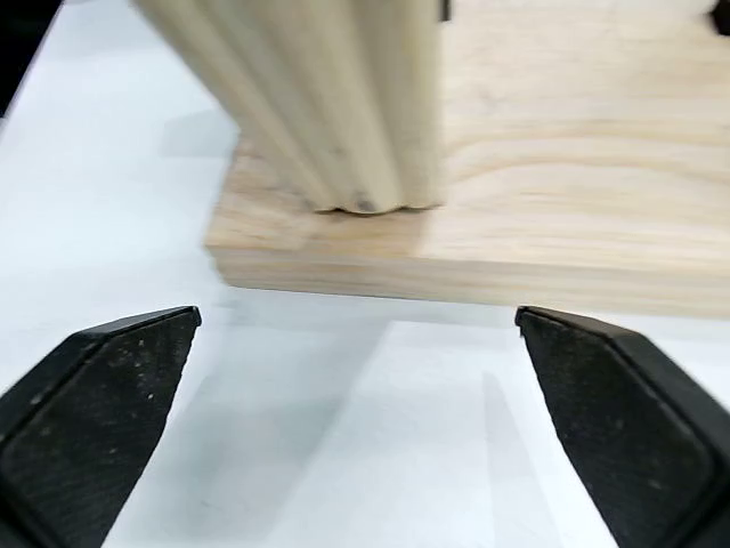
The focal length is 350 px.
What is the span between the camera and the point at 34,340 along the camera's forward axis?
12.2cm

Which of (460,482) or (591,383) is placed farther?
(460,482)

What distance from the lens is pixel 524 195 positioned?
4.01 inches

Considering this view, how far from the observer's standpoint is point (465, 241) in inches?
3.92

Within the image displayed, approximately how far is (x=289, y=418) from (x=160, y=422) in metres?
0.038

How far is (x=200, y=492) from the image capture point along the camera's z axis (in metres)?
0.101

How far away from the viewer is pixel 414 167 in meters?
0.087

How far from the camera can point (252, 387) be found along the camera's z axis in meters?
0.112

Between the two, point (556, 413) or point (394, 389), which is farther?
point (394, 389)

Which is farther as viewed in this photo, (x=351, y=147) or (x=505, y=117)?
(x=505, y=117)

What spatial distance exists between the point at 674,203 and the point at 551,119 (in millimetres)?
43

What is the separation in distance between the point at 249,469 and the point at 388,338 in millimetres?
58

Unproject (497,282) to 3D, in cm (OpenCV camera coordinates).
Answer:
(4.2, -0.4, 10.6)

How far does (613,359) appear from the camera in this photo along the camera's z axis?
6.2 cm

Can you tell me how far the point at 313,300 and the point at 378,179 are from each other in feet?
0.168

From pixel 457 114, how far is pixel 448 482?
114 millimetres

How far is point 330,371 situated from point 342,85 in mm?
80

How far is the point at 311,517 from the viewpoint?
97 millimetres

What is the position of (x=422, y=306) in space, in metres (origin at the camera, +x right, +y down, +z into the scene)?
(0.021, 0.003, 0.120)

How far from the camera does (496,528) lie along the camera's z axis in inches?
3.70

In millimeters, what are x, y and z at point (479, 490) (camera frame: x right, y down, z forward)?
(33, 54, 98)
